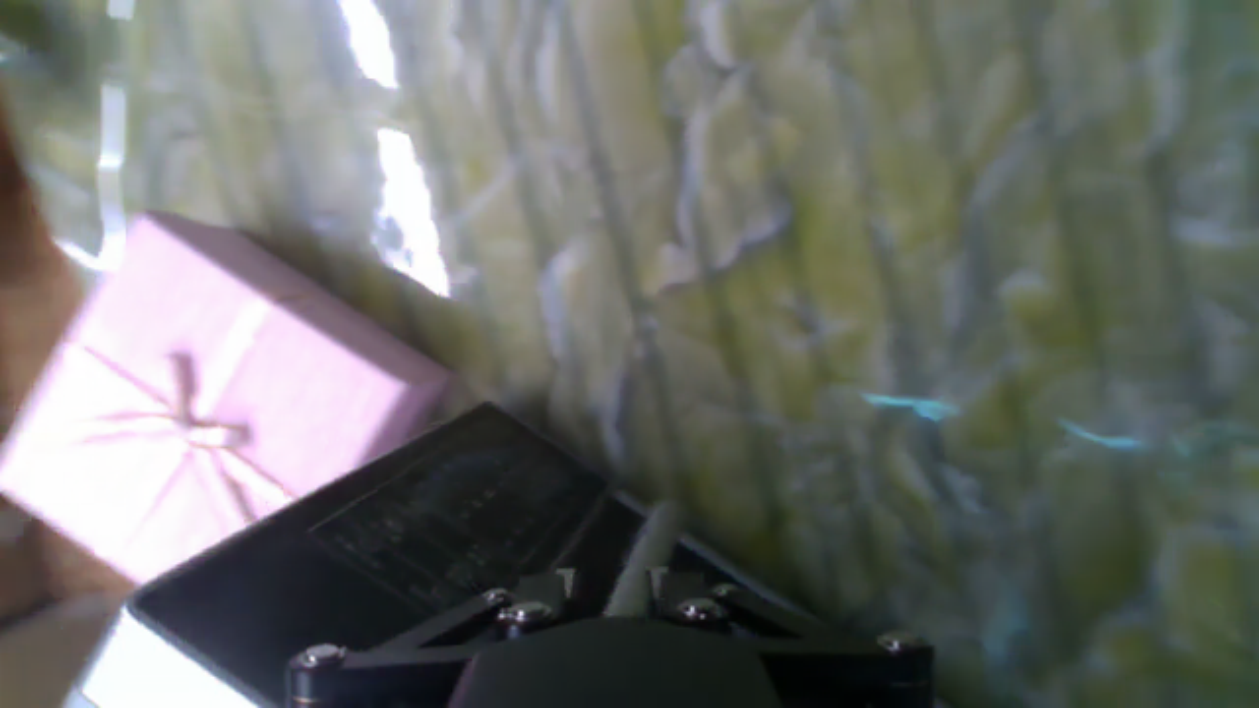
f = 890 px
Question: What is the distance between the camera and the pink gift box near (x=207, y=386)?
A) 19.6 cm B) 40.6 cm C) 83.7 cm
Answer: B) 40.6 cm

